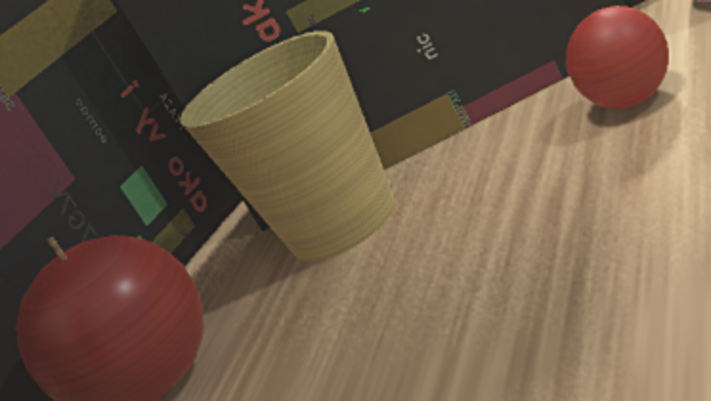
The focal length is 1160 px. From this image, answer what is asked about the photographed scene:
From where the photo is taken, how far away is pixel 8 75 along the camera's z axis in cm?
52.4

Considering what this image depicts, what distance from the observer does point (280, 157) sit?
18.98 inches

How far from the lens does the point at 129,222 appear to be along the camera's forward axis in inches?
22.19

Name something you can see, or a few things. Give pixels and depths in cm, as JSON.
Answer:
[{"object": "cup", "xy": [297, 146], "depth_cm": 48.1}, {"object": "ball", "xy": [618, 58], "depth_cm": 46.6}]

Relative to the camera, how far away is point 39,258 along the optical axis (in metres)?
0.520

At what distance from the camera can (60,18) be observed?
0.552 metres

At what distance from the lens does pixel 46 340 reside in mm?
443

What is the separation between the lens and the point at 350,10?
0.534 metres

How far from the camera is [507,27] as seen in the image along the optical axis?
0.541 metres
